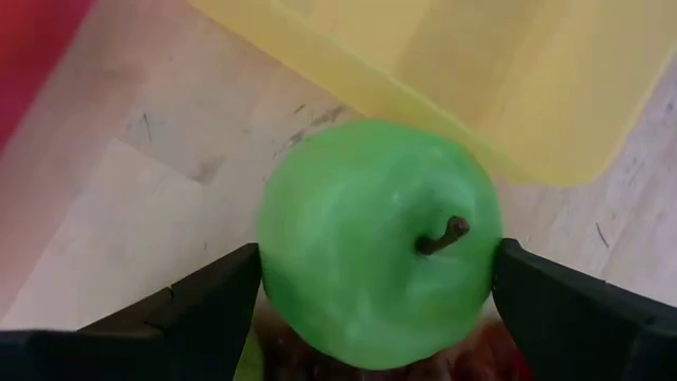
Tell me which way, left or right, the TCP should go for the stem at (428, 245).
That's right.
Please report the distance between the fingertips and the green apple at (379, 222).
My estimate: 3.4 cm.
